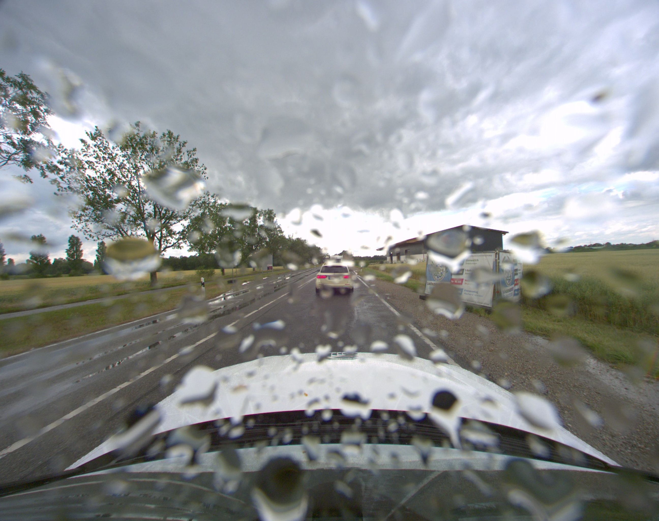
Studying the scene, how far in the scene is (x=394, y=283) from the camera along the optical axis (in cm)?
1708

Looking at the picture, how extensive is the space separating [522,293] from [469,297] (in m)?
2.43

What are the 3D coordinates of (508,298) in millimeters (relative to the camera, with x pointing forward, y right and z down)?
(7841, 5545, 1234)

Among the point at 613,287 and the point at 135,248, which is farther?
the point at 135,248

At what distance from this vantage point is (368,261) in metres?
66.8

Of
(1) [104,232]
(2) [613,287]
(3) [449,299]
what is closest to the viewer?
(2) [613,287]

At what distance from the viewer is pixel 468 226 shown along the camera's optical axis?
227 ft

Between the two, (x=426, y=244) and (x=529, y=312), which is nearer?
(x=529, y=312)

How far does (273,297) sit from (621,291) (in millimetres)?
11088

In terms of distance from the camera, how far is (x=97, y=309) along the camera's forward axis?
10.5 metres

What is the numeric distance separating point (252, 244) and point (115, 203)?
1145 inches

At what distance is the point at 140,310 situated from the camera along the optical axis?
32.6 feet

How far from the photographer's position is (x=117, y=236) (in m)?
21.7

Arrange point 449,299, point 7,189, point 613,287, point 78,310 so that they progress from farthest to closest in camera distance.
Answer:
point 7,189 → point 78,310 → point 449,299 → point 613,287

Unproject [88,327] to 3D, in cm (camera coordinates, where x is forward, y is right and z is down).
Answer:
(715, -713, 194)

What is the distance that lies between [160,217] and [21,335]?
20615 millimetres

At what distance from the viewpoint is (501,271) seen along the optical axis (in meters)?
7.59

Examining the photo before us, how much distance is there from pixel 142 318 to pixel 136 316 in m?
0.73

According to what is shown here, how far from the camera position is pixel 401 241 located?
74.9 m

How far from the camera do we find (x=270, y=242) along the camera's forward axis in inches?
2197

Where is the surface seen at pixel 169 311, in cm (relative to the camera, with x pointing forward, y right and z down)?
(886, -590, 185)

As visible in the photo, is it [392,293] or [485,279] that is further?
[392,293]

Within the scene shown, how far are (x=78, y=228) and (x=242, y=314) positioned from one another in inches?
862
